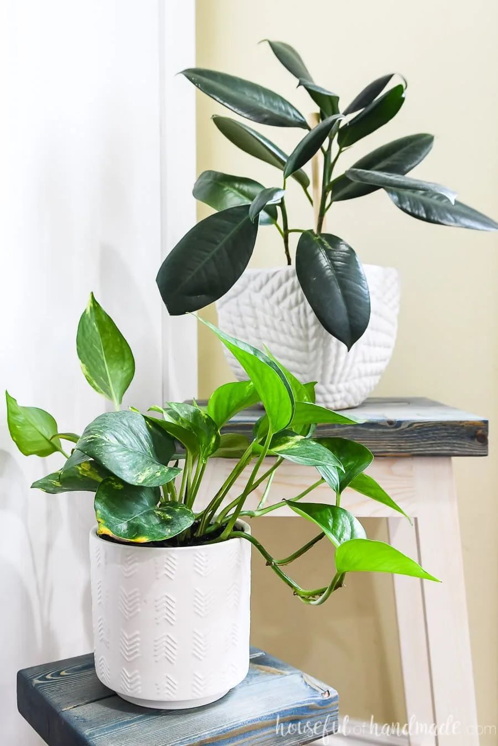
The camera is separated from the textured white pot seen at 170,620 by 78.0 centimetres.
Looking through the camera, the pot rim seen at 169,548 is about 77.8 centimetres away.
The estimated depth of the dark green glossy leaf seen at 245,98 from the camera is 101.4 centimetres.
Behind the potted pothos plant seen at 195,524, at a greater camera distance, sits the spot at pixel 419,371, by 44.9 centimetres.
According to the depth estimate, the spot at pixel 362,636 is 133.0 centimetres from the camera.
